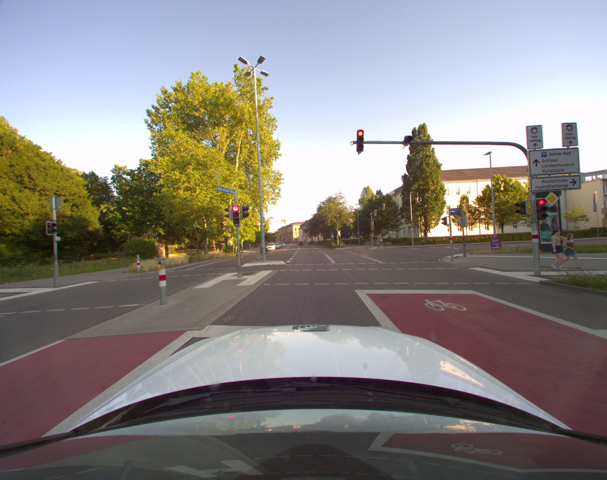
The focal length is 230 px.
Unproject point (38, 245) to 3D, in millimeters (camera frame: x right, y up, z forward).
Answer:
(-31705, -832, 26789)

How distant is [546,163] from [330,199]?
3666cm

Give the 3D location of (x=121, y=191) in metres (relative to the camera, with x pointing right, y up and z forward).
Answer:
(-32.58, 8.15, 39.76)

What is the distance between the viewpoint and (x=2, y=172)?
1002 inches

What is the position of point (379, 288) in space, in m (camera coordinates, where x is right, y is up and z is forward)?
(2.23, -1.55, 7.12)

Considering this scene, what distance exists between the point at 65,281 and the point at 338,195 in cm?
3793

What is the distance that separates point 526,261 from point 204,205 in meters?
26.6

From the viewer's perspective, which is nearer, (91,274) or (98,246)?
(91,274)

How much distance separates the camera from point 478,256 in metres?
16.5

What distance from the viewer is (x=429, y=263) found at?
46.4ft

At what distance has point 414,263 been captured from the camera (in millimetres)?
14473

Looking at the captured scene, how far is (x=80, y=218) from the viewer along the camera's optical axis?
90.1ft

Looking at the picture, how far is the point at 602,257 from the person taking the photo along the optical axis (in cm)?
1230

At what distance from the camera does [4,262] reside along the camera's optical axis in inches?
905

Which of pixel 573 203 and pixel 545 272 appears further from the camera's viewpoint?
pixel 573 203

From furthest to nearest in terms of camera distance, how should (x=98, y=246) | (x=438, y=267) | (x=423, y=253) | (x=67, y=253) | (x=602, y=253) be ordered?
(x=98, y=246) → (x=67, y=253) → (x=423, y=253) → (x=602, y=253) → (x=438, y=267)

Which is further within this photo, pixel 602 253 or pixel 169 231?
pixel 169 231

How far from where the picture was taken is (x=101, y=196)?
49637 mm

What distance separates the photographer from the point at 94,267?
19.1 m

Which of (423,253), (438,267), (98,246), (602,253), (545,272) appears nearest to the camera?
(545,272)

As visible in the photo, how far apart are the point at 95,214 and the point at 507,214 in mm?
61756

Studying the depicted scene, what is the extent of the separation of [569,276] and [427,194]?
35802mm

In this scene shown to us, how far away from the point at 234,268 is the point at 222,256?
16971 millimetres
